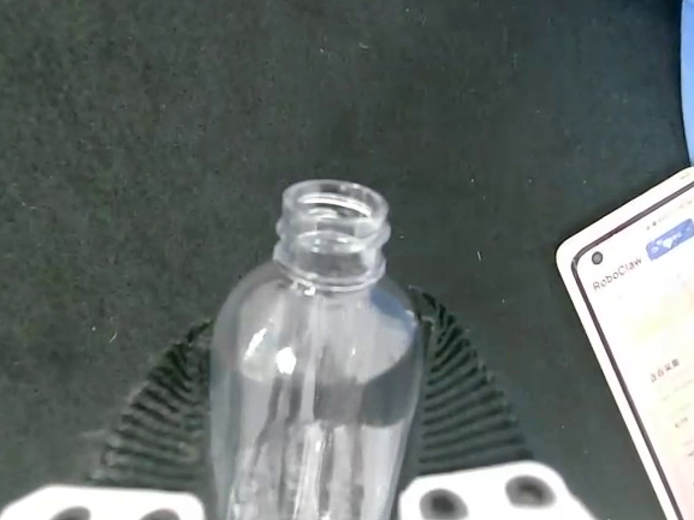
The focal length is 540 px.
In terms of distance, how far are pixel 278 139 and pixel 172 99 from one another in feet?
0.116

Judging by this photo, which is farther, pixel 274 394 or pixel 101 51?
pixel 101 51

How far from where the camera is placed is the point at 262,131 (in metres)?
0.179

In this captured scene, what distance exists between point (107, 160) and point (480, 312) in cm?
13.8

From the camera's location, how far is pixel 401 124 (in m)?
0.187

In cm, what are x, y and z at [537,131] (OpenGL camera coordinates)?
(6.8, 4.6, -19.6)

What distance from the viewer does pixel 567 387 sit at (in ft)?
0.696

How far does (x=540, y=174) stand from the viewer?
19.8 centimetres

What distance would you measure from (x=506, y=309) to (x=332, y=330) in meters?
0.111

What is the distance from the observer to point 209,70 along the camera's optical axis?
0.571 ft

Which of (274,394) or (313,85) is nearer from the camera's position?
(274,394)

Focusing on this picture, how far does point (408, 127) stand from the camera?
18.8cm

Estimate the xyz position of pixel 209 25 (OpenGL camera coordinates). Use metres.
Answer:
(-0.044, 0.075, -0.172)

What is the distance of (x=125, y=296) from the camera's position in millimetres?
178

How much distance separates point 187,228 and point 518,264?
0.119 m

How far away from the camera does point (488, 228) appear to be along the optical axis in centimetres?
19.8

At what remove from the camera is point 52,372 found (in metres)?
0.177

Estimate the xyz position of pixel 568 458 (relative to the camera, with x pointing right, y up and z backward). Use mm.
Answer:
(86, -78, -216)

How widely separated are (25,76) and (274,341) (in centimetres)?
12.2

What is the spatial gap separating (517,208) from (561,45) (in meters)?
0.059

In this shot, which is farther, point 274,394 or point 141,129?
point 141,129
